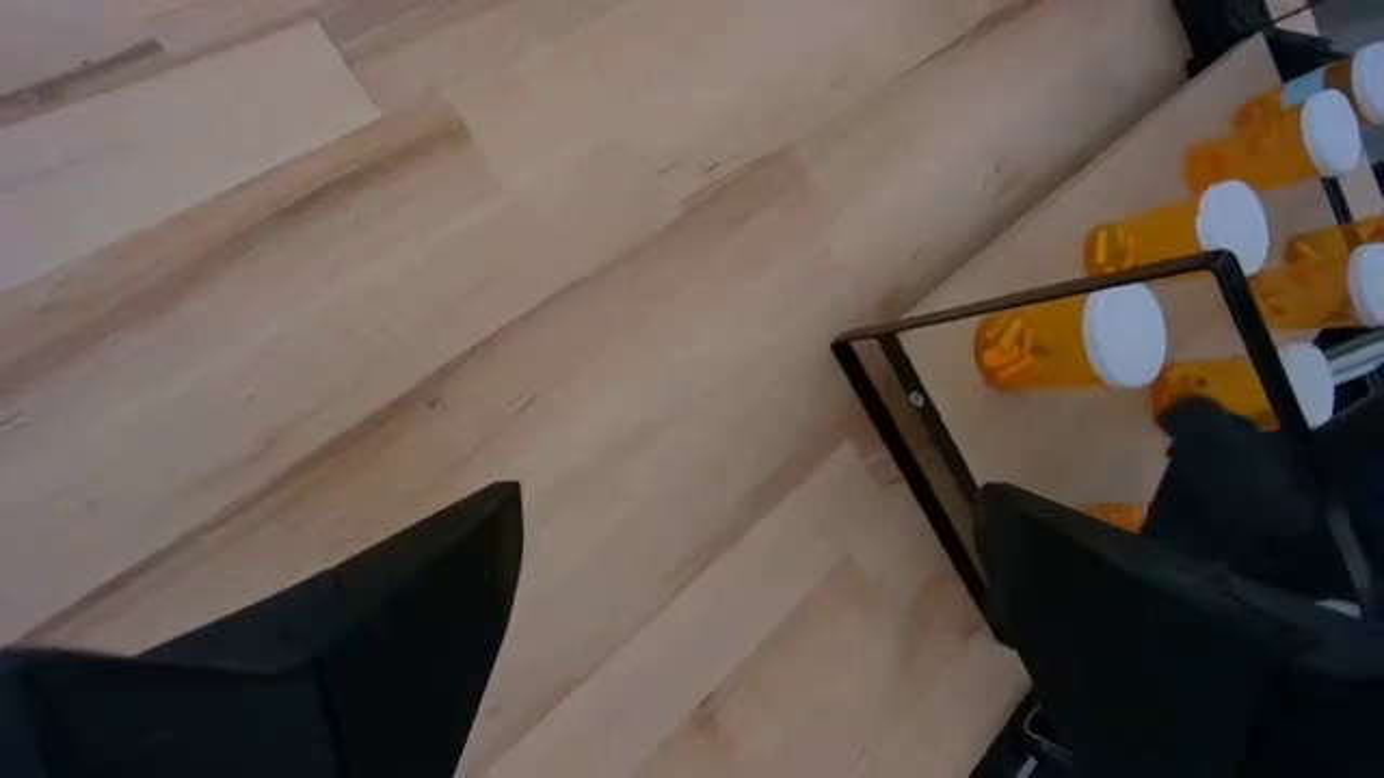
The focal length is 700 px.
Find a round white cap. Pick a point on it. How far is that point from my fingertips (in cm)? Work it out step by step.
Where the fingertips would meet: pixel (761, 518), depth ≈ 11.0 cm
Round white cap: pixel (1328, 115), depth ≈ 38.0 cm
Forward = object depth - fingertip depth = 38.0 - 11.0 = 27.0 cm
Right of the fingertips ≈ 33.6 cm
Down from the fingertips ≈ -17.2 cm
Total distance = √(forward² + right² + down²) = √(27.0² + 33.6² + (-17.2)²) = 46.4 cm
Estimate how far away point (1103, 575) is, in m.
0.078
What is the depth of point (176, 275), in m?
0.241
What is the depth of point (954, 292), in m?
0.344
